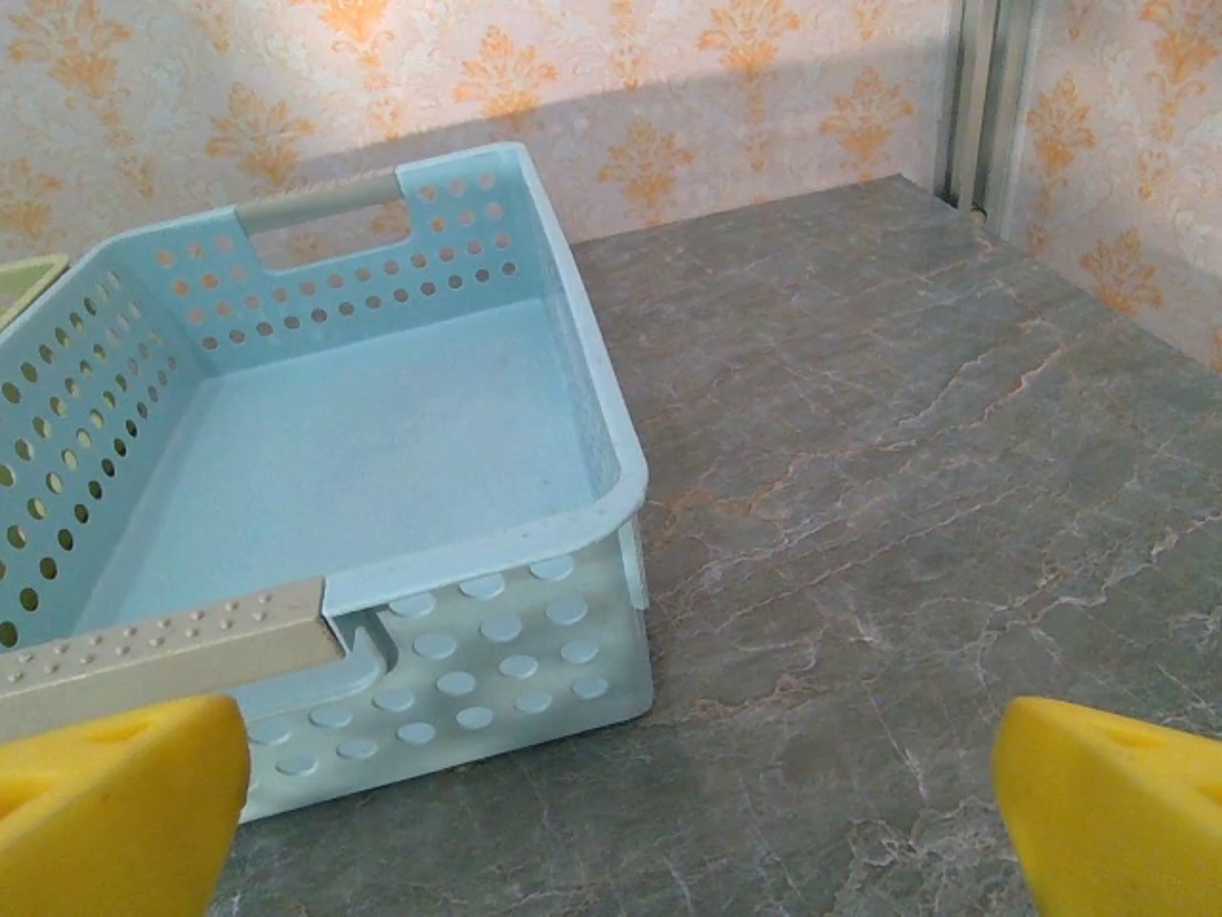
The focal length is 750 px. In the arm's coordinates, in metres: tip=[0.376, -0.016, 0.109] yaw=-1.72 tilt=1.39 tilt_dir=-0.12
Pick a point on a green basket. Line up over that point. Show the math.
Green basket: at (23, 277)
Going straight down, the gripper lands: below the picture
Error right in the picture ≈ -0.278 m
Error up in the picture ≈ 0.268 m
Picture right, in the arm's axes = (cos(yaw), sin(yaw)) = (cos(-1.72), sin(-1.72)) = (-0.149, -0.989)
Picture up, in the arm's axes = (-sin(yaw), cos(yaw)) = (0.989, -0.149)
Move = error right · picture right + error up · picture up = -0.278 · (-0.149, -0.989) + 0.268 · (0.989, -0.149) = (0.306, 0.235) m
New position = tip + move = (0.376, -0.016) + (0.306, 0.235) = (0.682, 0.219) m
Distance to move = √(0.306² + 0.235²) = 0.386 m
Lined up already (within 0.02 m)? 0.386 ≥ 0.02, so no
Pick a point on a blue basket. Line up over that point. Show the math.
Blue basket: at (333, 491)
Going straight down, the gripper lands: below the picture
Error right in the picture ≈ -0.132 m
Error up in the picture ≈ 0.178 m
Picture right, in the arm's axes = (cos(yaw), sin(yaw)) = (cos(-1.72), sin(-1.72)) = (-0.149, -0.989)
Picture up, in the arm's axes = (-sin(yaw), cos(yaw)) = (0.989, -0.149)
Move = error right · picture right + error up · picture up = -0.132 · (-0.149, -0.989) + 0.178 · (0.989, -0.149) = (0.196, 0.104) m
New position = tip + move = (0.376, -0.016) + (0.196, 0.104) = (0.572, 0.088) m
Distance to move = √(0.196² + 0.104²) = 0.222 m
Lined up already (within 0.02 m)? 0.222 ≥ 0.02, so no
